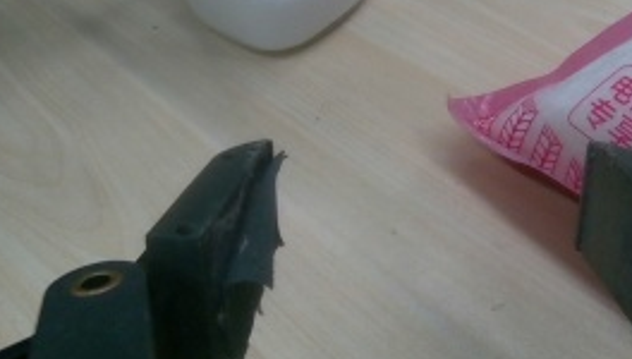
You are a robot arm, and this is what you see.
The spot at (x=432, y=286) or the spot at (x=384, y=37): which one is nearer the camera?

spot at (x=432, y=286)

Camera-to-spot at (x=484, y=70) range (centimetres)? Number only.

20.3

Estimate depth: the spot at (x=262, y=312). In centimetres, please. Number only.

16.3

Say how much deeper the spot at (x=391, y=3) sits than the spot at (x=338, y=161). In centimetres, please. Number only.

4.8

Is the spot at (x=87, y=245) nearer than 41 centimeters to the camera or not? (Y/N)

Y

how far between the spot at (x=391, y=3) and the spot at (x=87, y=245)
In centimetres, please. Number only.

16.2

